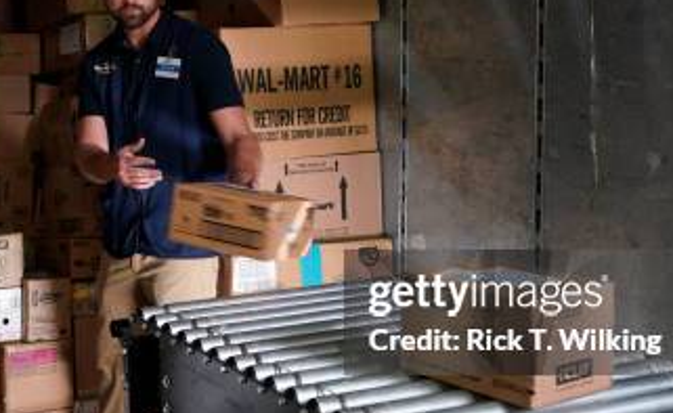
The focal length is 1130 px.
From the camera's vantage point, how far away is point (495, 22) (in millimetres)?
2804

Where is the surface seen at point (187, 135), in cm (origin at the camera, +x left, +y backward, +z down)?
(38, -284, -18)

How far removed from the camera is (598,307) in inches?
58.3

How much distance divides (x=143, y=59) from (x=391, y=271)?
926 millimetres

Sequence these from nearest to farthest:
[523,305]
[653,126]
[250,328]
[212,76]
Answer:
1. [523,305]
2. [250,328]
3. [653,126]
4. [212,76]

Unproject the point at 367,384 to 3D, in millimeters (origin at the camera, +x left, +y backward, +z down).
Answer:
(-41, -1536, 239)

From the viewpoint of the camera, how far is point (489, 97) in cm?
284

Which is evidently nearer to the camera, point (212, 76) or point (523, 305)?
point (523, 305)

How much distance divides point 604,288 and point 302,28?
186 centimetres

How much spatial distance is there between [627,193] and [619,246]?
0.39 ft

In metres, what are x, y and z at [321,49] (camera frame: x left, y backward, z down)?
(0.04, -3.22, -0.45)

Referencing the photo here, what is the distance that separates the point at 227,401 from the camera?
68.6 inches

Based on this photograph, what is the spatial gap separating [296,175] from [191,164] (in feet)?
1.37

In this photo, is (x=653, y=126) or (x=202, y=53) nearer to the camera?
(x=653, y=126)

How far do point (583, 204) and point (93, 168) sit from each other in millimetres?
1160

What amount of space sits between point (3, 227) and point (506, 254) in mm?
1634

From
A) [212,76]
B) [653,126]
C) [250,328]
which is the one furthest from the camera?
[212,76]

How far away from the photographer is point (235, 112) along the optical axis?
9.21 ft

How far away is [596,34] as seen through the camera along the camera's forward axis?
250cm

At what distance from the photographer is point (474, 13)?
2882mm

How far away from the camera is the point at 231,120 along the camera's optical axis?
2.80 m

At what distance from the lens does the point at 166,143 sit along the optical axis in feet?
9.31

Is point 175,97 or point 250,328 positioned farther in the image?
point 175,97
